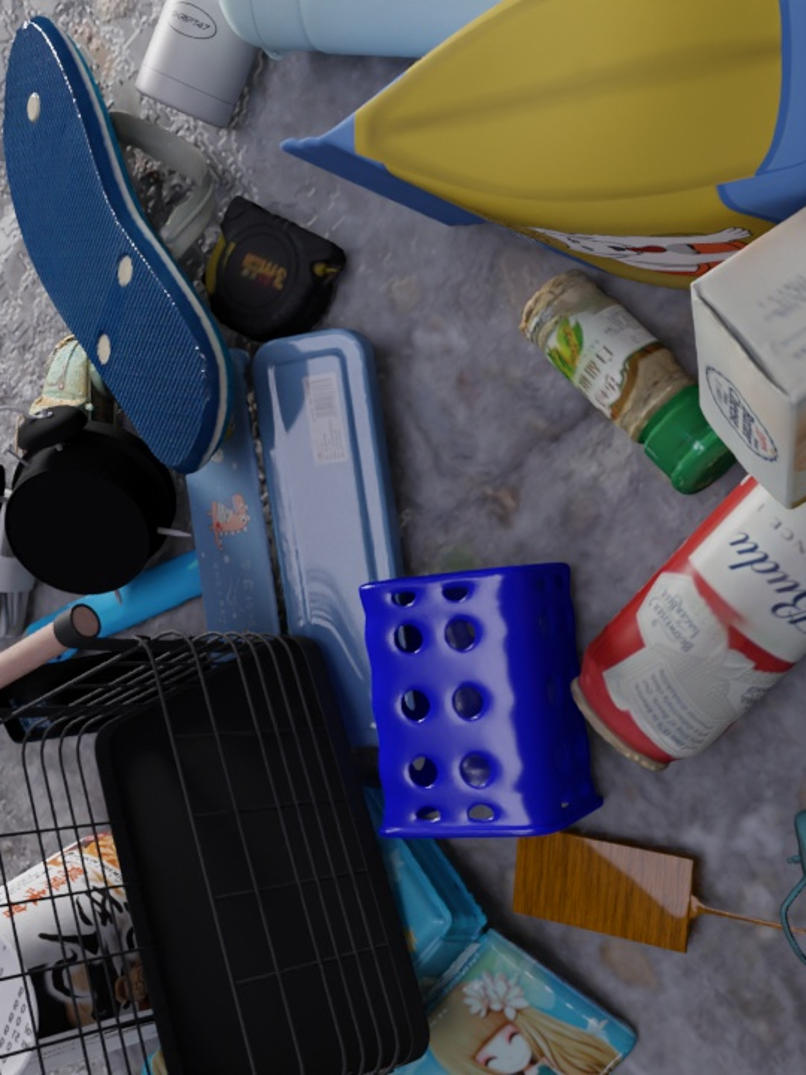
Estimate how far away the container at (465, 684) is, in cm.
62.4
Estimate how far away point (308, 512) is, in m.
0.674
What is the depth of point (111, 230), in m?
0.690
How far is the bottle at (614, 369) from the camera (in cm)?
60.2
